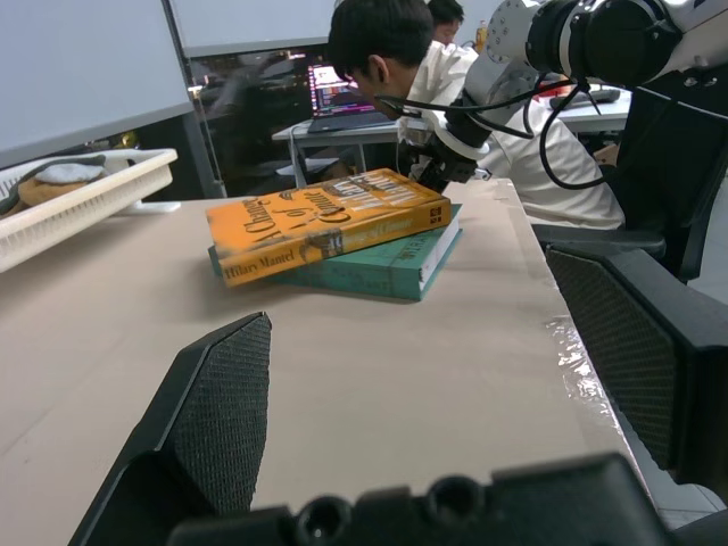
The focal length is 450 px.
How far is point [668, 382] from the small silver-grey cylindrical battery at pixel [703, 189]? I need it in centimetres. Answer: Not found.
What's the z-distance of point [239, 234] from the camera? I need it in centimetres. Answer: 42.7 cm.
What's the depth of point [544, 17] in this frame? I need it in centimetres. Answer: 35.7 cm.
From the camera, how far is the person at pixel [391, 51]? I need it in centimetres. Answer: 84.6 cm.
